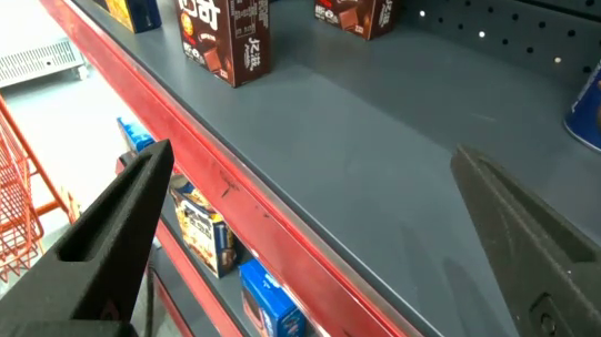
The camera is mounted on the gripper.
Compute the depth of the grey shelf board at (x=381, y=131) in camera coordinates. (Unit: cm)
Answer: approx. 29.9 cm
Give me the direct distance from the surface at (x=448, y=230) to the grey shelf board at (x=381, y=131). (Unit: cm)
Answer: approx. 10.1 cm
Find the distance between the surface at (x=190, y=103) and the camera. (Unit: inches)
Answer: approx. 12.6 in
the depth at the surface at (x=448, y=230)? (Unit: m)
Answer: approx. 0.231 m
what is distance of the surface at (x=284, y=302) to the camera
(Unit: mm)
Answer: approx. 472 mm
